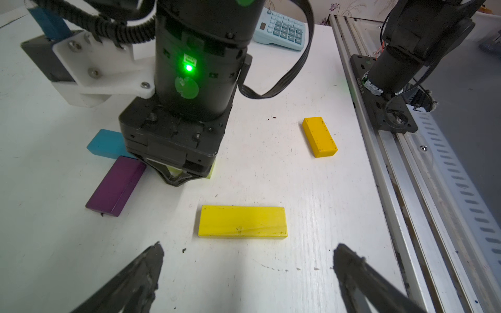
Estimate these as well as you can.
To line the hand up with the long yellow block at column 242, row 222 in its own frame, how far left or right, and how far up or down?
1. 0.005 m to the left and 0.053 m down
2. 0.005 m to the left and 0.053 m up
1
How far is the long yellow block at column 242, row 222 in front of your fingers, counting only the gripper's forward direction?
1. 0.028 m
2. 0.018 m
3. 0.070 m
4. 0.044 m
3
